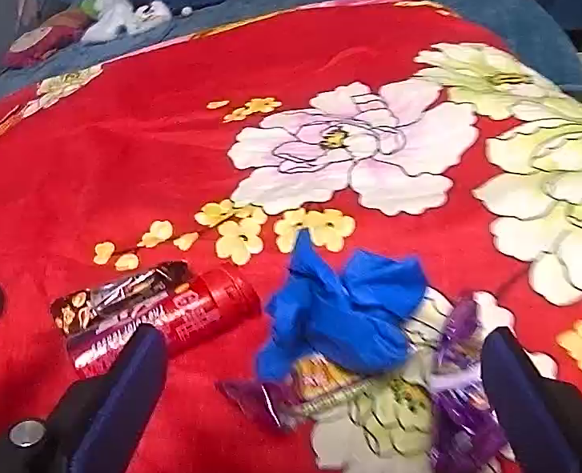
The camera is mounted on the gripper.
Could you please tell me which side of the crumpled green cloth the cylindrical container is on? The crumpled item is blue; the container is on its left.
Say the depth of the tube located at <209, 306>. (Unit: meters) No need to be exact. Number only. 0.23
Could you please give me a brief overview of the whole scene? A few small items, including a cylindrical container, shiny wrappers and a crumpled piece of soft material, lie on a brightly colored flowered fabric. Two dark gripper fingers reach in from the bottom of the view. A few other items can be seen in the background at the upper left.
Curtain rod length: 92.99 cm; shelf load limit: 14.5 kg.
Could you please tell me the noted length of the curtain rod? 92.99 cm
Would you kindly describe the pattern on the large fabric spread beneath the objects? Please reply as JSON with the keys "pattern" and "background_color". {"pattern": "floral", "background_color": "red"}
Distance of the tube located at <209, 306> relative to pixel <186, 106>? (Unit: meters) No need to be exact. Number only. 0.25
